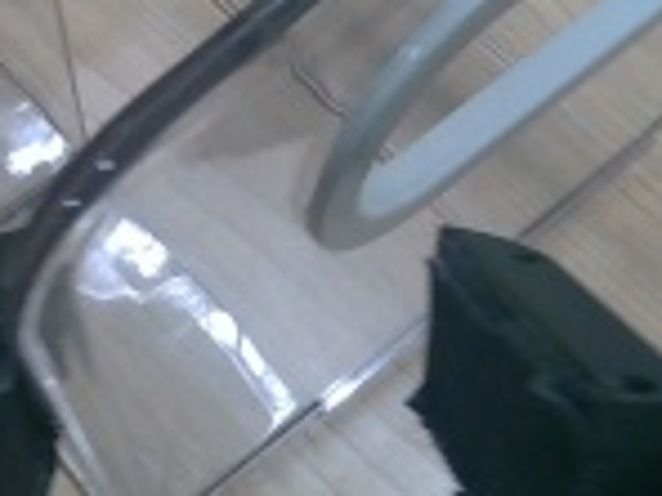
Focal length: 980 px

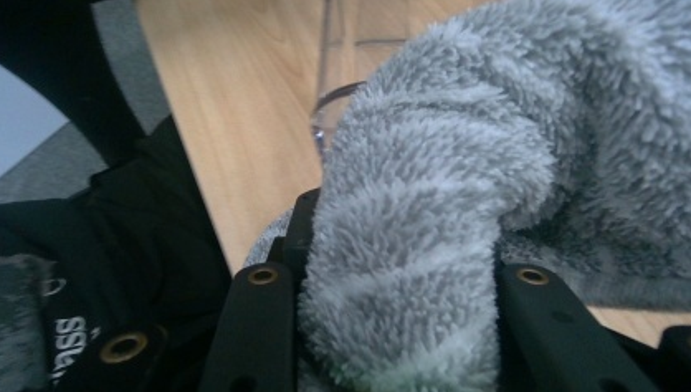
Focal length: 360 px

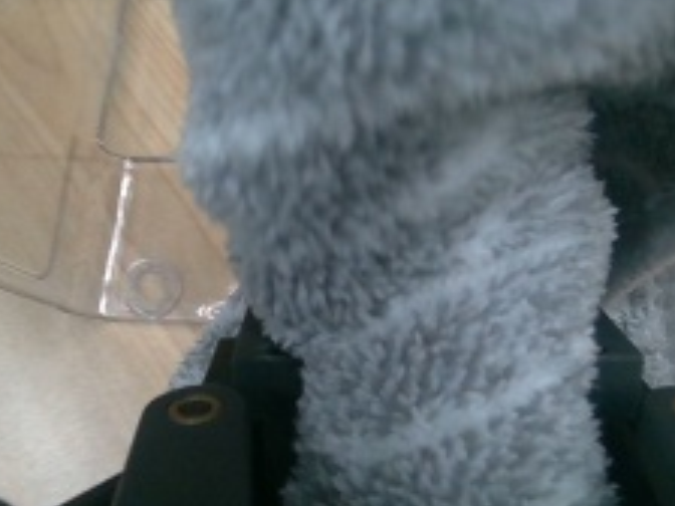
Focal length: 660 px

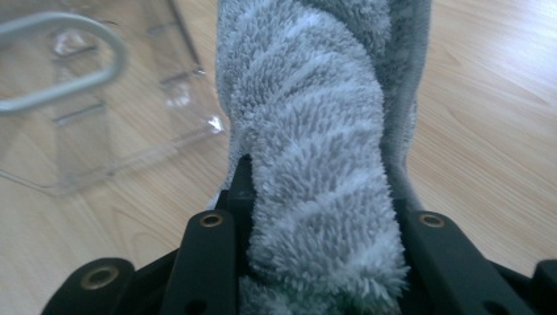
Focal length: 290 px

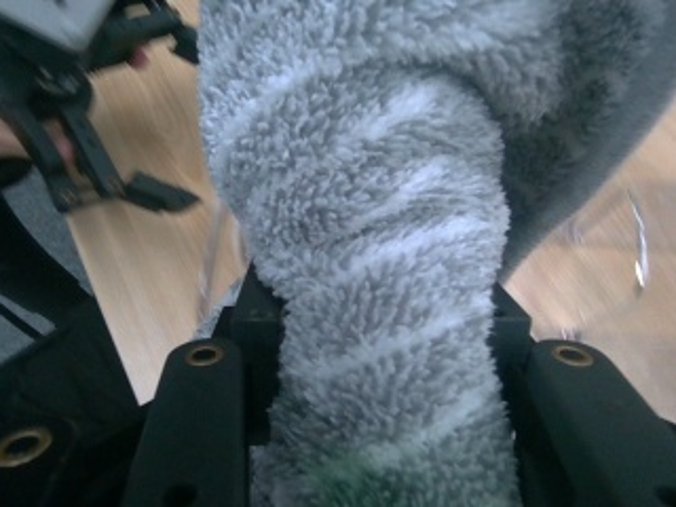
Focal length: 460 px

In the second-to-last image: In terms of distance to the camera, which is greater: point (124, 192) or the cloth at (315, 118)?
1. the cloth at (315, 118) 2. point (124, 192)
2
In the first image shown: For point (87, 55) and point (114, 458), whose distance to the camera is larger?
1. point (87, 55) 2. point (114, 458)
1
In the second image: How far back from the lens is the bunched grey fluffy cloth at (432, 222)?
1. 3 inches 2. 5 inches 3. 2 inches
1
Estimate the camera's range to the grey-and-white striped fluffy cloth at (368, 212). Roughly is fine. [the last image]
3 inches
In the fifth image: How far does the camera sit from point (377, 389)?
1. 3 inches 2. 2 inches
1
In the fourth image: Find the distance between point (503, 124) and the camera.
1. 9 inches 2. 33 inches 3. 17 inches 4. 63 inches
1
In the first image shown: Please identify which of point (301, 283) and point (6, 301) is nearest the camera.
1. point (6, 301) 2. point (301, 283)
1
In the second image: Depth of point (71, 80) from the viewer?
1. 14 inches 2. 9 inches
1
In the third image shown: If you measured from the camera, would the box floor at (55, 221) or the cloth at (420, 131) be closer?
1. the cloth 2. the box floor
1
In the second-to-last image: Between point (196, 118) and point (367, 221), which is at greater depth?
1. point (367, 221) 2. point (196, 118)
2
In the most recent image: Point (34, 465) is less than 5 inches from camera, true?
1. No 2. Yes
2
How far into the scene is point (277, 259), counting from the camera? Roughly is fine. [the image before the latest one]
3 inches
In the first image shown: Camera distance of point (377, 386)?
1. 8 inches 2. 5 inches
1
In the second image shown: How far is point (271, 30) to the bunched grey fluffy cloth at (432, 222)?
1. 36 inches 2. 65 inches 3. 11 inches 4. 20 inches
3
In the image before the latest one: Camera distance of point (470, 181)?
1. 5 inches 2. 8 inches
2
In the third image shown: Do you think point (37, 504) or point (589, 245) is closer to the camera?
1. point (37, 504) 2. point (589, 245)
2
